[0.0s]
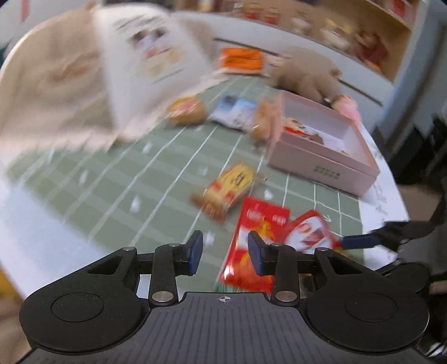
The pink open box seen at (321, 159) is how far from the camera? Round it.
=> about 31 centimetres
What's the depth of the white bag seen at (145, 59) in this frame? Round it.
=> about 35 centimetres
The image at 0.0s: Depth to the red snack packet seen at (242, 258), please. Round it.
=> about 21 centimetres
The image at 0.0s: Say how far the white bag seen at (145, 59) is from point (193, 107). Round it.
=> about 16 centimetres
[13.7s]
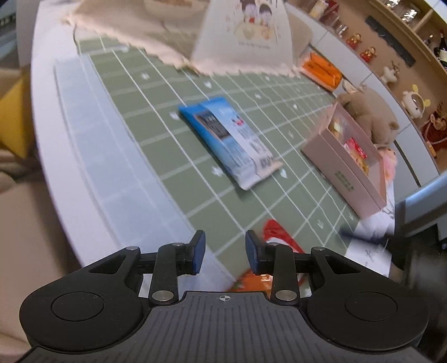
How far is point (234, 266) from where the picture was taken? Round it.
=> about 22 centimetres
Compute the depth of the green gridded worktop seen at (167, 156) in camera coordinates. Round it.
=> about 24 centimetres
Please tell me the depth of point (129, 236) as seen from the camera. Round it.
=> about 18 centimetres
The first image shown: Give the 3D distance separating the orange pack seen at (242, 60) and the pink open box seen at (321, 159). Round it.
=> about 50 centimetres
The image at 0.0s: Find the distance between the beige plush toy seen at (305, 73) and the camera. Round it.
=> about 57 centimetres
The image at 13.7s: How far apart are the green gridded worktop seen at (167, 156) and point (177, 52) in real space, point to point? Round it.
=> about 25 centimetres
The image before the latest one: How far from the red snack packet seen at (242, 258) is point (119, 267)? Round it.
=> about 16 centimetres
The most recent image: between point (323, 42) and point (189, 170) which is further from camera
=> point (323, 42)
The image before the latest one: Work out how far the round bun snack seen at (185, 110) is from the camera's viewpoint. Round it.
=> about 36 centimetres
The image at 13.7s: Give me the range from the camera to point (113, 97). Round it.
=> about 25 centimetres
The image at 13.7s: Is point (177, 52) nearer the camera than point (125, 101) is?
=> no
